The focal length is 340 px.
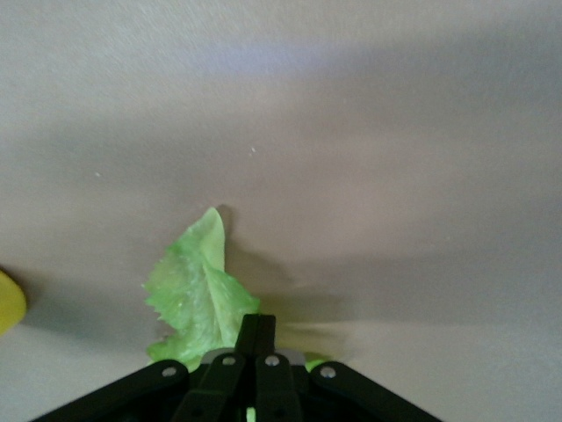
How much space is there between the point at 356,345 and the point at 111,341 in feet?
0.496

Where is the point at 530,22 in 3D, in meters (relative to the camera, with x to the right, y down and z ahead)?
(0.081, -0.062, 0.111)

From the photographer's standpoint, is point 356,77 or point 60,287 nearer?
point 356,77

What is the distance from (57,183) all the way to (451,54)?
182 millimetres

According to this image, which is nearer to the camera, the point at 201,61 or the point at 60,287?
the point at 201,61

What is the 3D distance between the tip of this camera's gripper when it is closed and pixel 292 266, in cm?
3.7

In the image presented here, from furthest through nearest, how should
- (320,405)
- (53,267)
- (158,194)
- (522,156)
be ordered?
1. (53,267)
2. (158,194)
3. (522,156)
4. (320,405)

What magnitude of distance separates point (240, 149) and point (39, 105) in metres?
0.093

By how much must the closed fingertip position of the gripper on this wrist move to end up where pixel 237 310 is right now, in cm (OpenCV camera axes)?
(-1.2, -1.1, 0.5)

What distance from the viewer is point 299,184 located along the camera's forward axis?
147mm

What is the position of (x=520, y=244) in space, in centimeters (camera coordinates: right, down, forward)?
(10.1, 1.4, 14.4)

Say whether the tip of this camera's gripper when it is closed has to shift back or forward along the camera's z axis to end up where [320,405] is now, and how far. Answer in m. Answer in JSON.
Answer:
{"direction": "back", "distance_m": 0.057}

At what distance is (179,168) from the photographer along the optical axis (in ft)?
0.501

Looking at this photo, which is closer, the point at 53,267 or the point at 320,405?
the point at 320,405

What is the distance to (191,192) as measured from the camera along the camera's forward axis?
6.19 inches

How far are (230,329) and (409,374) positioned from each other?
0.102 metres

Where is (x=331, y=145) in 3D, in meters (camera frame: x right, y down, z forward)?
(0.020, -0.027, 0.138)

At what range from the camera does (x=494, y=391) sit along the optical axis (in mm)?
182

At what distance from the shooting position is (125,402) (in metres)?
0.096

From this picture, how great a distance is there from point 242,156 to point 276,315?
0.087 metres

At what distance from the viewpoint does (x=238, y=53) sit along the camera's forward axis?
5.05 inches

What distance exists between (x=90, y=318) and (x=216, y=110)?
156mm

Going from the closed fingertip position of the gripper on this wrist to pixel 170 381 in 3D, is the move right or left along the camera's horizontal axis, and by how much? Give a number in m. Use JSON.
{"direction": "left", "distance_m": 0.024}

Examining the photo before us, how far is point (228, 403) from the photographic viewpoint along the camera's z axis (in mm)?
94

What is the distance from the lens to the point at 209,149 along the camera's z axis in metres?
0.147

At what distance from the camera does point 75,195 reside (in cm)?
16.8

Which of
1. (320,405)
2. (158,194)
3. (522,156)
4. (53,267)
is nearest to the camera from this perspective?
(320,405)
